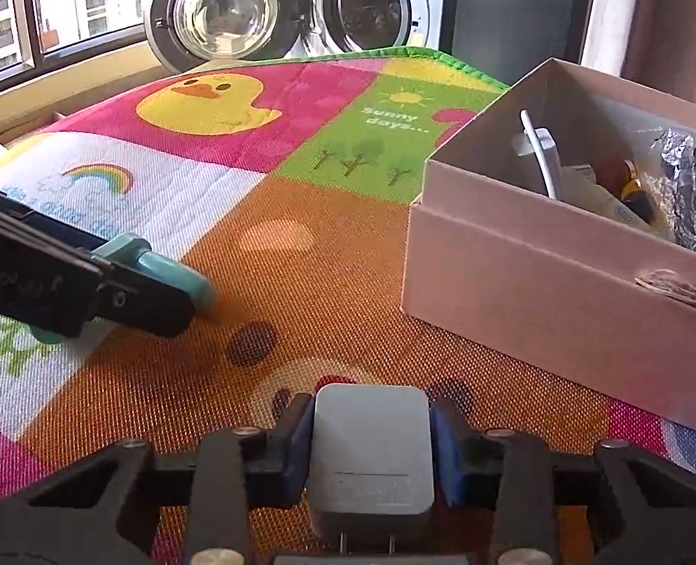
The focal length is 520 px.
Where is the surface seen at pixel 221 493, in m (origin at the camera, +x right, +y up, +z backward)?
(-0.019, -0.032, -0.073)

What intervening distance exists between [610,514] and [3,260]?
0.131 m

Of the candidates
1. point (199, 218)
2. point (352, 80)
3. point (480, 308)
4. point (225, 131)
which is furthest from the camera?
point (352, 80)

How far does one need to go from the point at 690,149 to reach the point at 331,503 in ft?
0.817

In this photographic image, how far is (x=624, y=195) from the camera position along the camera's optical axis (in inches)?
10.36

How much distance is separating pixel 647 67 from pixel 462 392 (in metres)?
1.328

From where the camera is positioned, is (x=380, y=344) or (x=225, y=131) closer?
(x=380, y=344)

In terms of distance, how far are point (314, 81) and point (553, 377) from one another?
0.340 meters

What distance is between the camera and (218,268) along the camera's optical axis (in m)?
0.233

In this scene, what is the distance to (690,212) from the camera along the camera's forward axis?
0.693 ft

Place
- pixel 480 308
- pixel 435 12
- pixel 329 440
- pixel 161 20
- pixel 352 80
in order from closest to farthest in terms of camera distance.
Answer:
pixel 329 440 < pixel 480 308 < pixel 352 80 < pixel 435 12 < pixel 161 20

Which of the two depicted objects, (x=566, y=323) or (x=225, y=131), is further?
(x=225, y=131)

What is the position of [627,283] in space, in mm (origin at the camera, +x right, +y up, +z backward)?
(88, 0, -148)

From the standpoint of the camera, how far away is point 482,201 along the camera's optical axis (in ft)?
0.542

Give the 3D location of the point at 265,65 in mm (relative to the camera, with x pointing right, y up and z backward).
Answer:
(-79, 203, -456)

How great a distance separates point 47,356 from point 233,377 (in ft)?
0.271

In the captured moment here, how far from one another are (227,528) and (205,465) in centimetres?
1.9

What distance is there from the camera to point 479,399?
179mm

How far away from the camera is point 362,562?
57 millimetres

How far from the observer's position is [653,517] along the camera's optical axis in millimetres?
59

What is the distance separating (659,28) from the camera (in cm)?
103.7

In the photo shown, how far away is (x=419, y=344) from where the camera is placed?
0.199 metres
